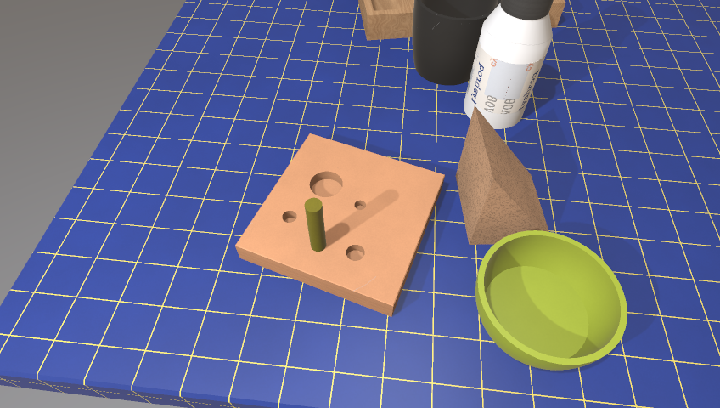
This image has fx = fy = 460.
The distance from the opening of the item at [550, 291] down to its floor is 2.4cm.
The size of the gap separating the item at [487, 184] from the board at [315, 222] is 1.1cm.
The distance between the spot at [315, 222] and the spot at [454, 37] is 18.1cm.
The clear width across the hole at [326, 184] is 2.1cm.
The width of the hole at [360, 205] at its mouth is 0.7cm.
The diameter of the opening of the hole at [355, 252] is 1.1cm.
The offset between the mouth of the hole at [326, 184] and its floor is 0.8cm.
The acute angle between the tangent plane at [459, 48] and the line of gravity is 3°.
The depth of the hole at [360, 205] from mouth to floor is 0.5cm.
